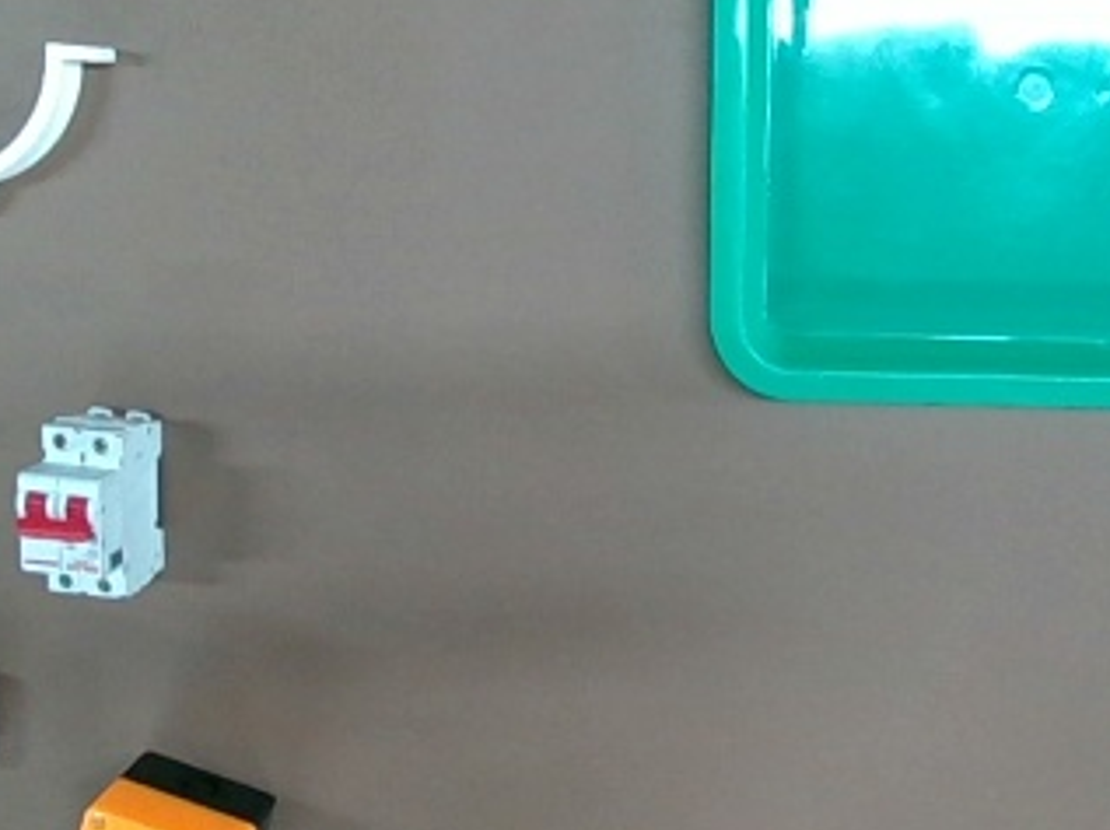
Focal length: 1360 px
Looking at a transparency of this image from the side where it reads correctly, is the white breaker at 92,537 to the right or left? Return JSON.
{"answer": "left"}
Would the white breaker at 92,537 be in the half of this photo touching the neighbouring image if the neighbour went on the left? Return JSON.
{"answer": "yes"}
